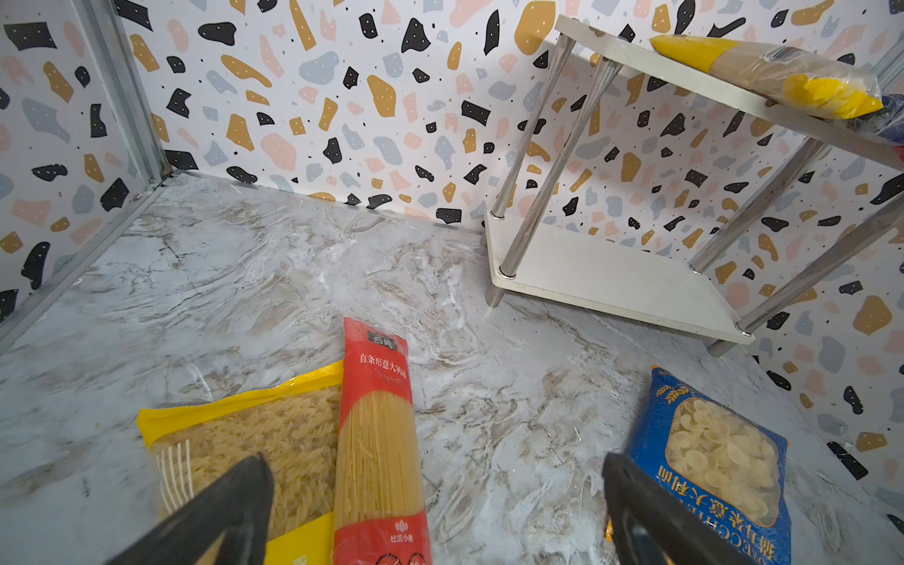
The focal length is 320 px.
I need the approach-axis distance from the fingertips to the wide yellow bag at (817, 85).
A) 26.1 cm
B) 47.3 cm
A)
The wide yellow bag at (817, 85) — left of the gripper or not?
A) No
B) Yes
A)
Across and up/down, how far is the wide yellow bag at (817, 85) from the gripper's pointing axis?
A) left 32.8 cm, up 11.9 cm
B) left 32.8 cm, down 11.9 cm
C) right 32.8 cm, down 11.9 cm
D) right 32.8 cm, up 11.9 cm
D)
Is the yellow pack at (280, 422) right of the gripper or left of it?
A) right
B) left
B)
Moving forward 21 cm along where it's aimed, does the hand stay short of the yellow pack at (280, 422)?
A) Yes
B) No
B)
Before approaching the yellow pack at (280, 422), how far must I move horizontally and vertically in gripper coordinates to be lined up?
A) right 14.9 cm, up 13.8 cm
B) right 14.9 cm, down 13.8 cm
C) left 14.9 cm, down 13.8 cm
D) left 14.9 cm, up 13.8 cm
C)
